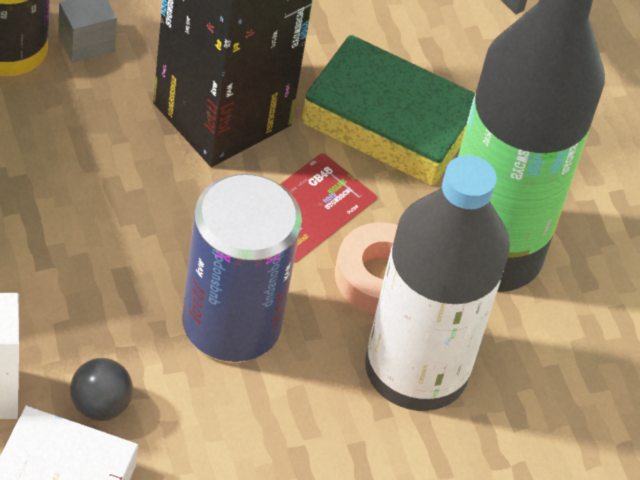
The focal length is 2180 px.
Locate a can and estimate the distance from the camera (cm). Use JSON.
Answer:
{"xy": [240, 267], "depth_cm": 133.4}

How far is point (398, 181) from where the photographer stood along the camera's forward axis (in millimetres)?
1531

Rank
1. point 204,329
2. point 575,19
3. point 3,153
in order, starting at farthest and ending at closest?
point 3,153 → point 204,329 → point 575,19

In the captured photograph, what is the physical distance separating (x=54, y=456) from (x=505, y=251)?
0.302 m

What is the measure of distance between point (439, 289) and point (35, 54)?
1.284 ft

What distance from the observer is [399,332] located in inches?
53.61

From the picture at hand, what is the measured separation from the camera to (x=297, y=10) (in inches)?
56.76

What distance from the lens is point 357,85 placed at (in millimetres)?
1537

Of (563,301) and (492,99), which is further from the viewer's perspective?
(563,301)

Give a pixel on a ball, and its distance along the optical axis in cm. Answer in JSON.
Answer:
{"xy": [101, 389], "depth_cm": 135.5}

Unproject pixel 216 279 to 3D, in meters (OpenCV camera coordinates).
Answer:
(-0.064, 0.024, 1.352)

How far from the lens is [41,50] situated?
5.073 feet

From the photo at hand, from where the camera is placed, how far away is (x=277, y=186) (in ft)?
4.457

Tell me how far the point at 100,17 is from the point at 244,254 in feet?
0.958

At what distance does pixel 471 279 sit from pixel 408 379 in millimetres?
113

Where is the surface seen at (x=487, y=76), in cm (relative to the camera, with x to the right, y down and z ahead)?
(10.4, -10.1, 135.0)

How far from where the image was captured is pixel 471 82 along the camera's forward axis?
5.233 feet

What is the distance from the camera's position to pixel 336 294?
146.5 centimetres
